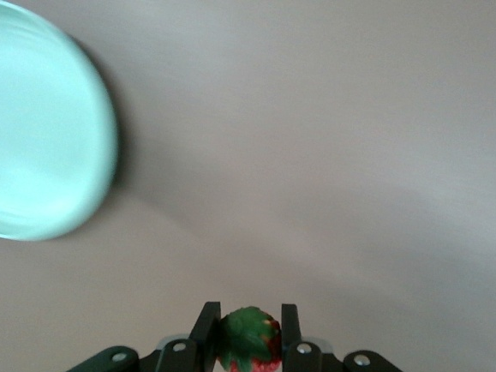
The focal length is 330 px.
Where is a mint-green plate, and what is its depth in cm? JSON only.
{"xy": [56, 146], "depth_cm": 29.8}
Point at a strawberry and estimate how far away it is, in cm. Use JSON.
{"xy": [249, 339], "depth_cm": 13.7}
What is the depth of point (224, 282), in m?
0.324
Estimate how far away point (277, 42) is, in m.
0.271
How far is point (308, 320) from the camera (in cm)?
32.8
